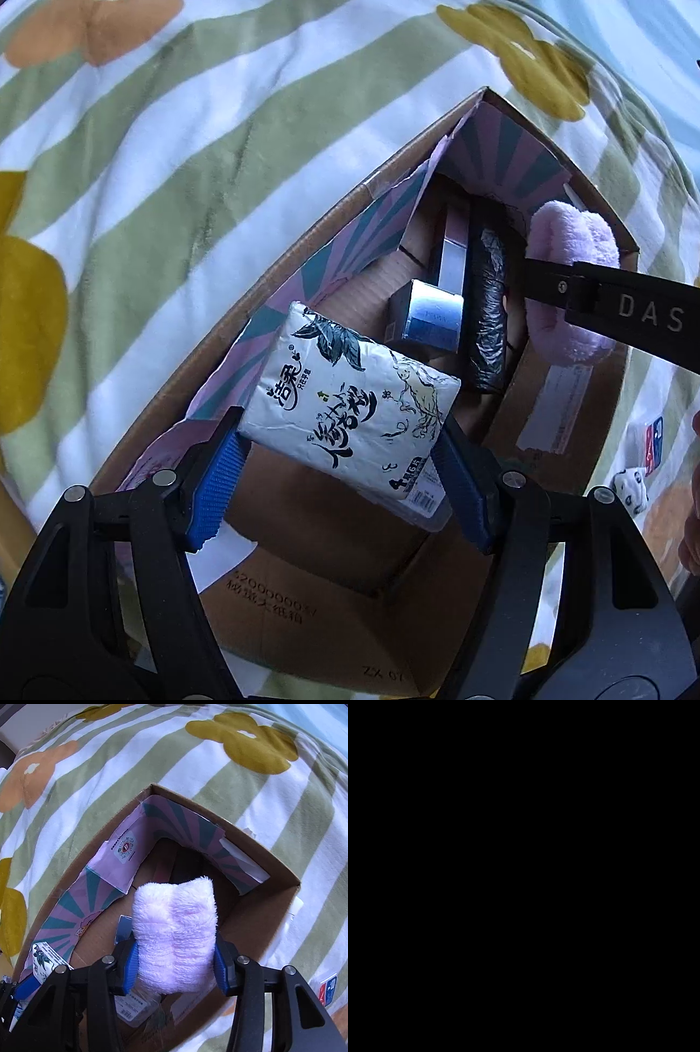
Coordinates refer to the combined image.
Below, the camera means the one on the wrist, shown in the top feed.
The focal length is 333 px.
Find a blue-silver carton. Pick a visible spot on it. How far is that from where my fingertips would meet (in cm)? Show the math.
Where the fingertips would meet: at (339, 420), depth ≈ 13.1 cm
Blue-silver carton: at (429, 318), depth ≈ 19.2 cm
Forward = object depth - fingertip depth = 19.2 - 13.1 = 6.1 cm
Right of the fingertips ≈ 5.3 cm
Down from the fingertips ≈ -4.4 cm
Total distance = √(forward² + right² + down²) = √(6.1² + 5.3² + (-4.4)²) = 9.2 cm
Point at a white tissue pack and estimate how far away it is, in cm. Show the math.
Pixel: (346, 409)
Opposite edges: (264, 366), (433, 444)
Apparent span = √((433 - 264)² + (444 - 366)²) = 186 px
True span ≈ 5.7 cm
Distance = focal length · true span / apparent span = 333 · 5.7 / 186 = 10.2 cm
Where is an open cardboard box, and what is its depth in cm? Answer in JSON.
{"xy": [319, 226], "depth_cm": 11.1}
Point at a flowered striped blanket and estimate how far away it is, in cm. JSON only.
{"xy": [125, 162], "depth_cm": 19.3}
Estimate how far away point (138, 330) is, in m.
0.18
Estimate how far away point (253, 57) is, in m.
0.23
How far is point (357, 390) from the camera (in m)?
0.10
